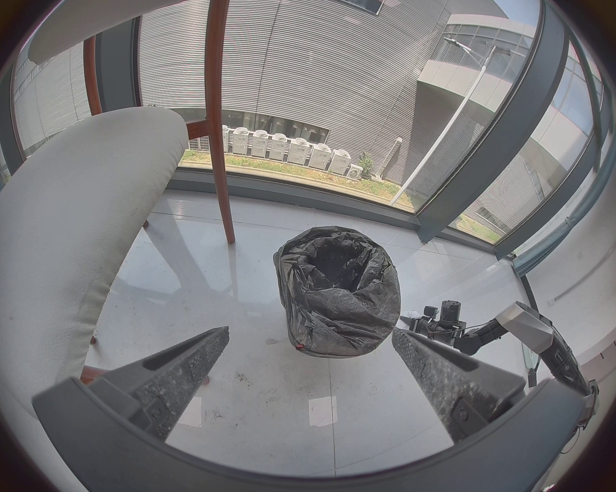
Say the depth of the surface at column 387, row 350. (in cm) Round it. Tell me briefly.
The depth is 48 cm.
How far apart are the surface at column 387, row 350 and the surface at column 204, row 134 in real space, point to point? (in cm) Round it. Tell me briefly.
Roughly 73 cm.
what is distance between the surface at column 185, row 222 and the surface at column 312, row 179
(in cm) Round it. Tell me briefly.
Roughly 54 cm.
